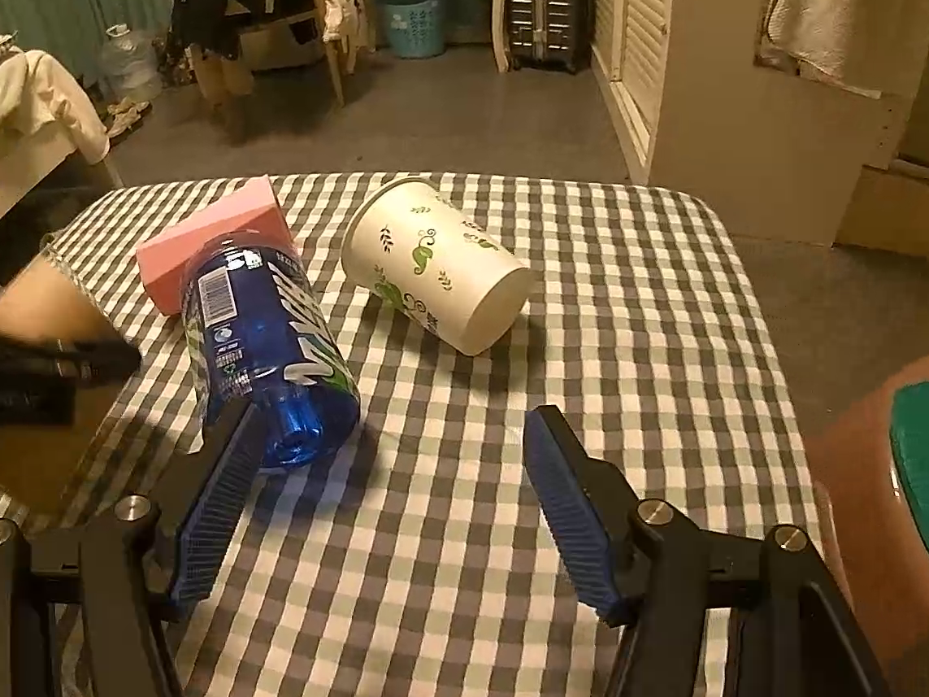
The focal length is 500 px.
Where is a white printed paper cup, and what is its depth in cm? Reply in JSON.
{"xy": [410, 246], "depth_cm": 23.7}
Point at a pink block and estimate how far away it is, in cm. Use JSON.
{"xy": [162, 257], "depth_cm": 27.3}
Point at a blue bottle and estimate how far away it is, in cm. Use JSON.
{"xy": [262, 341], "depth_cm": 18.9}
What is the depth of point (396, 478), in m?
0.206
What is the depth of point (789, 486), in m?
0.162
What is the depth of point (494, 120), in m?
1.626
